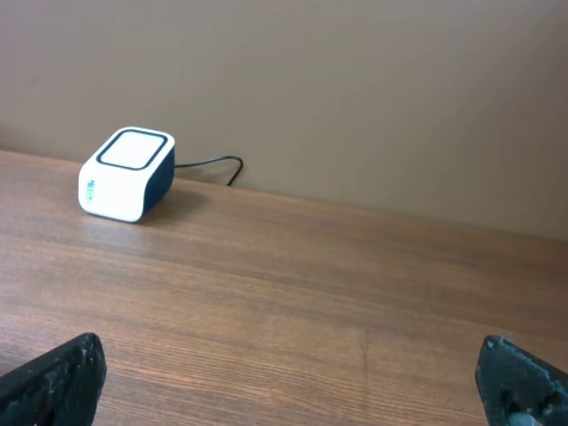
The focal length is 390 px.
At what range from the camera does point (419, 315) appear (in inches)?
15.99

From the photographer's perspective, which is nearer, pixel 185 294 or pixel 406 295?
pixel 185 294

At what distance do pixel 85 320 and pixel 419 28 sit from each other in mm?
532

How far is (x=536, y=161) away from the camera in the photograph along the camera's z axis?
0.585 meters

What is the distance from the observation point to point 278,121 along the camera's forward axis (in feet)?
1.957

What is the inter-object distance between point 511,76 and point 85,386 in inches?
24.61

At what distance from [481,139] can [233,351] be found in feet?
1.580

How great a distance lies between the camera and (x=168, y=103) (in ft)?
1.973

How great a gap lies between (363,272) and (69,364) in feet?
1.344

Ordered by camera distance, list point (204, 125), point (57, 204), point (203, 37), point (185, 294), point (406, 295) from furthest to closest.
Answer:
point (204, 125) → point (203, 37) → point (57, 204) → point (406, 295) → point (185, 294)

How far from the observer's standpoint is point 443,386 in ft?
1.065

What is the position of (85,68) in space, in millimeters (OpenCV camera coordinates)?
(-303, -220, 590)

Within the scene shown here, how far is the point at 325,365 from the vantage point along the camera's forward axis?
0.327 metres

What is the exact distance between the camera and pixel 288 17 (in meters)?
0.533

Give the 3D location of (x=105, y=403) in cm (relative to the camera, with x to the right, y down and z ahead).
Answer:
(-12.4, 13.3, 27.0)

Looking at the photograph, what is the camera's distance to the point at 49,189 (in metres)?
0.545

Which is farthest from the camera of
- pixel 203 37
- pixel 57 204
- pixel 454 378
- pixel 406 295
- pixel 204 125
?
pixel 204 125

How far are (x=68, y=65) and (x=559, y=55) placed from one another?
2.332 feet

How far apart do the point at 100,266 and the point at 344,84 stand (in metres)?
0.403

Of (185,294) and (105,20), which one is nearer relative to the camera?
(185,294)

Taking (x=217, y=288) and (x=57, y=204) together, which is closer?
(x=217, y=288)

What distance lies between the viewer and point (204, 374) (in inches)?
11.94

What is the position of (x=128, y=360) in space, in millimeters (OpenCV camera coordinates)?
(-122, 116, 304)
